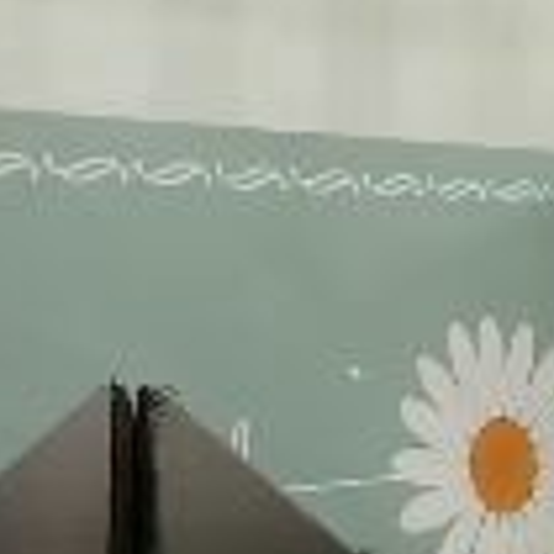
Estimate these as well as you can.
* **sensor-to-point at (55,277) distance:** 42 cm
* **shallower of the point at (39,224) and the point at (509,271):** the point at (39,224)
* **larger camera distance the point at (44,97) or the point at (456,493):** the point at (456,493)
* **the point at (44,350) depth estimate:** 41 cm
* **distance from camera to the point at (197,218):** 45 cm
